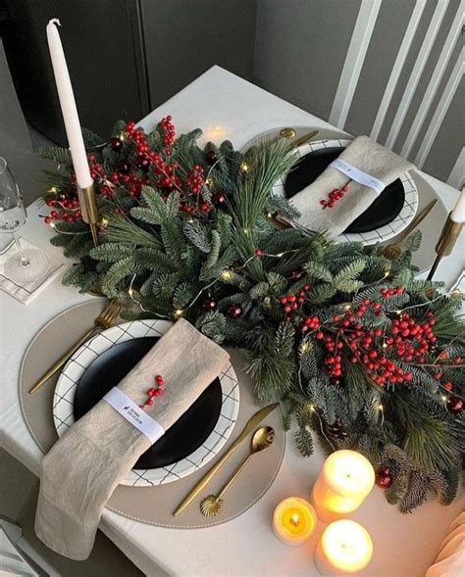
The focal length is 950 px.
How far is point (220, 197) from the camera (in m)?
1.445
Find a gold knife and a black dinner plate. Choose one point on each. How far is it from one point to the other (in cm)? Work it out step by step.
Gold knife: at (226, 456), depth ≈ 129.3 cm
Black dinner plate: at (176, 433), depth ≈ 129.5 cm
Offset in the image plane ≈ 7.5 cm
Depth offset = 129.5 − 129.3 = 0.2 cm
Distance = √(offset in the image plane² + depth offset²) = √(7.5² + 0.2²) = 7.5 cm
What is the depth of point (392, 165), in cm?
157.8
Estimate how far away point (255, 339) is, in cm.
135.8
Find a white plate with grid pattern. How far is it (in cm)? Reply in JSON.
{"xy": [135, 333], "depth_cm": 138.7}
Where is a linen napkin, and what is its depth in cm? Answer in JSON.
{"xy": [118, 440], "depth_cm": 126.0}
